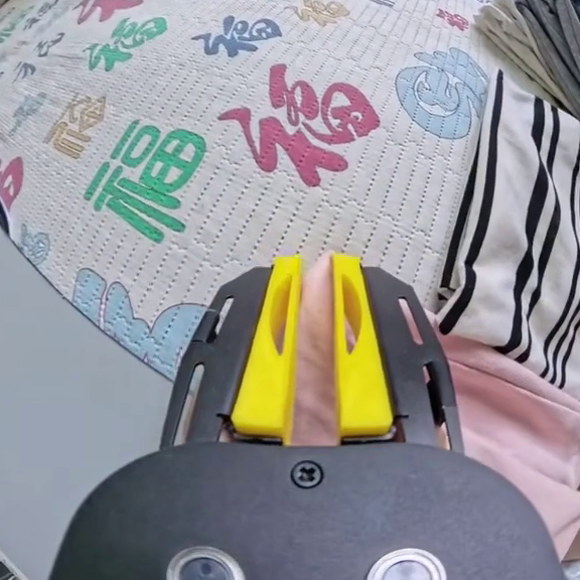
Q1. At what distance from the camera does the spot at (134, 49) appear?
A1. It's about 0.287 meters away.

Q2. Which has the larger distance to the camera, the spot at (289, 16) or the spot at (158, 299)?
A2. The spot at (289, 16) sits farther back.

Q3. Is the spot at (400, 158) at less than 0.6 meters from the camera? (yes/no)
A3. yes

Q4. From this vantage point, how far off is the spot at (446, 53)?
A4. 0.287 meters, roughly.

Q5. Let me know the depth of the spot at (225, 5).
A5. 0.302 meters.

